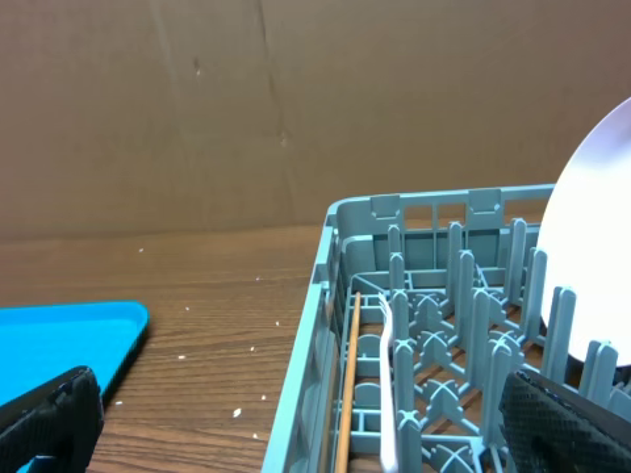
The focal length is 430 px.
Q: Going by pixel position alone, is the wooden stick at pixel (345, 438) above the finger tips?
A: no
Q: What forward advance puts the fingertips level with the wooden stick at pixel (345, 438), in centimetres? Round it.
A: roughly 12 centimetres
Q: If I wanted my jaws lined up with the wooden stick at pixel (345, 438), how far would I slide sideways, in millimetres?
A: right: 27 millimetres
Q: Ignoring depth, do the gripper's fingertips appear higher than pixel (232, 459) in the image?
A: yes
